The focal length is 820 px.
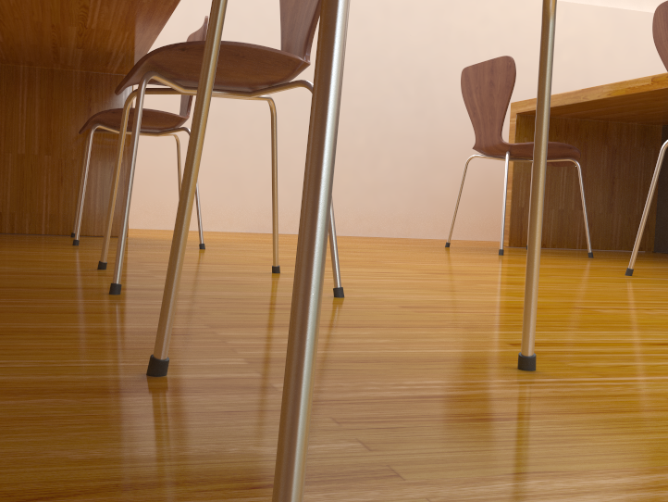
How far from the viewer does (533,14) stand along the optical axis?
4096mm

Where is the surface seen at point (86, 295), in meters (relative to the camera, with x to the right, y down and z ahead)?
(-0.36, 0.07, 1.19)

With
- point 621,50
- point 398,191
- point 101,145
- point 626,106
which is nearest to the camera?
point 101,145

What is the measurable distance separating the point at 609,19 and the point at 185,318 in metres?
3.79

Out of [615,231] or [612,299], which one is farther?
[615,231]

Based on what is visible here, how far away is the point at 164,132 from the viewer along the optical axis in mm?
2485

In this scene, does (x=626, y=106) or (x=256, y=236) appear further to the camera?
(x=256, y=236)

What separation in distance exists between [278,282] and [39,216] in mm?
1461

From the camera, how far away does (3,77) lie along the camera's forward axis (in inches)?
104

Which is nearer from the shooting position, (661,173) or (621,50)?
(661,173)

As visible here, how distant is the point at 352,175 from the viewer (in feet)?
12.6

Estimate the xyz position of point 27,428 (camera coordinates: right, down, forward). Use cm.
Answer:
(-20, 11, 52)

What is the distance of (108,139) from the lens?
2751 mm

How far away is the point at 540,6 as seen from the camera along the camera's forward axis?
410 centimetres

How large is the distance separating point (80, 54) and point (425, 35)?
1.98m

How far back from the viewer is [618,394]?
0.72m

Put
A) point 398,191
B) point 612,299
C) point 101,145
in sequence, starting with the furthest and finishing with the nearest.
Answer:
point 398,191
point 101,145
point 612,299

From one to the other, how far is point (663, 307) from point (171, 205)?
2524mm

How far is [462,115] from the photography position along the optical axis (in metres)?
4.01

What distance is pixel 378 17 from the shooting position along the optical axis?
12.6 ft

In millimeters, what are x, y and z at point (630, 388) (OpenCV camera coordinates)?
(265, 123, 751)

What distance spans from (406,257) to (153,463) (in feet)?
6.76

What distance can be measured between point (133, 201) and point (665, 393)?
10.0 feet
